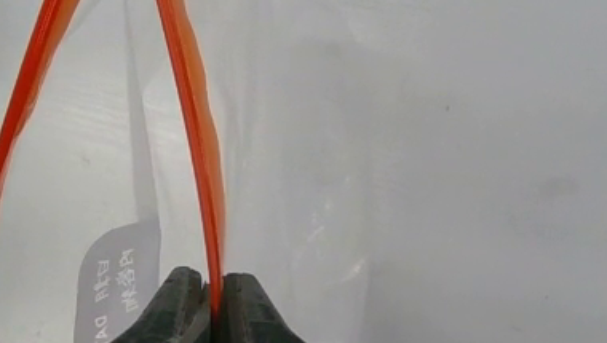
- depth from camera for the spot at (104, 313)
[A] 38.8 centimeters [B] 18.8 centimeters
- A
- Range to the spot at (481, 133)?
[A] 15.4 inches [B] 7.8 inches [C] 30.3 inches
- A
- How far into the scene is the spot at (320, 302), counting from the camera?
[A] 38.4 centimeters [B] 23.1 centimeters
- A
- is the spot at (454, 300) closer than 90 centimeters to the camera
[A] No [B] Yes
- B
